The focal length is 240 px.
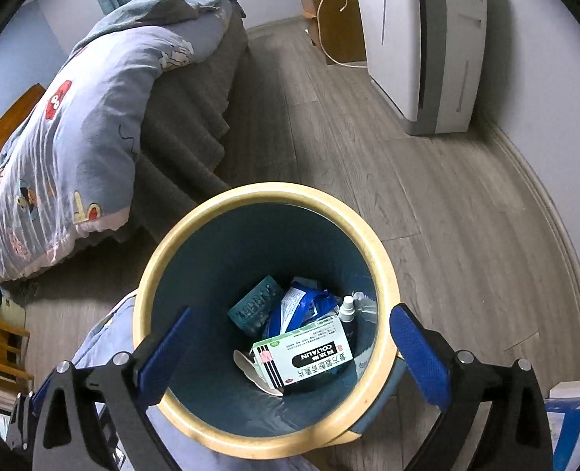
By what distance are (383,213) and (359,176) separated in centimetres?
12.5

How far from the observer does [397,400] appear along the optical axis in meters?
0.315

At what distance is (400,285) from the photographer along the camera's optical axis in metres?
0.419

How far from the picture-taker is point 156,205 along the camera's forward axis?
14.40 inches

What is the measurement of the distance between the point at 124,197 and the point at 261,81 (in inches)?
41.55

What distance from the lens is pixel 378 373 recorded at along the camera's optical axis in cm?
13.9

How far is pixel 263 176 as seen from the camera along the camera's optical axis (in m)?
0.647

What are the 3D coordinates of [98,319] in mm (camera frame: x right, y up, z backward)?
(-612, -262, -551)

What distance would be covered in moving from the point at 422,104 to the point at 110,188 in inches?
27.17

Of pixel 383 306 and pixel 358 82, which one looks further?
pixel 358 82

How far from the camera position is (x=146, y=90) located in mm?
211

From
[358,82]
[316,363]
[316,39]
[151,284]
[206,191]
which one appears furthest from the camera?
[316,39]

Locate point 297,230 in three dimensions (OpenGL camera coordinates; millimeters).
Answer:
(9, 6, -275)

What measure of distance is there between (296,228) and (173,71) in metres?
0.406

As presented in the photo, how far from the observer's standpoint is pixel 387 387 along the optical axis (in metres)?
0.135

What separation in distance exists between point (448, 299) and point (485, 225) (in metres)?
0.212

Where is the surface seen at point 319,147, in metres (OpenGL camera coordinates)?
(0.083, 0.250, -0.652)

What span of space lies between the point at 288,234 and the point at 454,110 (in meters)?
0.630

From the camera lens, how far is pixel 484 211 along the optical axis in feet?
1.427

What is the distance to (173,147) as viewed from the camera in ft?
1.114

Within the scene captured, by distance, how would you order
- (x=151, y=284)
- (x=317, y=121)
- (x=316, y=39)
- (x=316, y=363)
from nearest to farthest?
(x=151, y=284) < (x=316, y=363) < (x=317, y=121) < (x=316, y=39)

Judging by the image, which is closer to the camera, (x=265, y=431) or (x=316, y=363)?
(x=265, y=431)

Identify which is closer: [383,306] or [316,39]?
[383,306]
